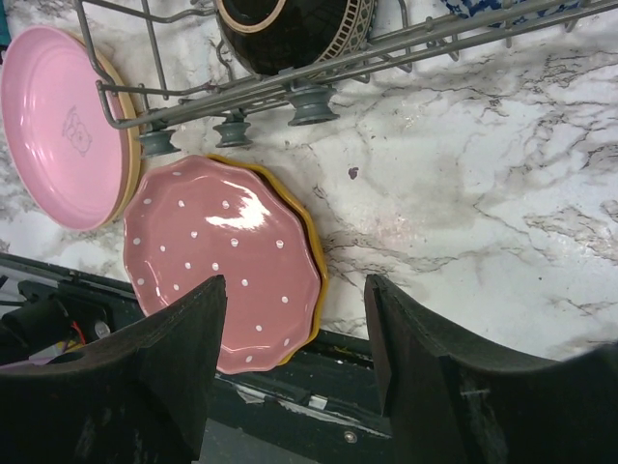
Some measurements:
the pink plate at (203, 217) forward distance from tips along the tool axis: 14 centimetres
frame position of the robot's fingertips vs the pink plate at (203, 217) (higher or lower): lower
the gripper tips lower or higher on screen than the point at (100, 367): higher
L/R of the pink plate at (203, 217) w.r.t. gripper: left
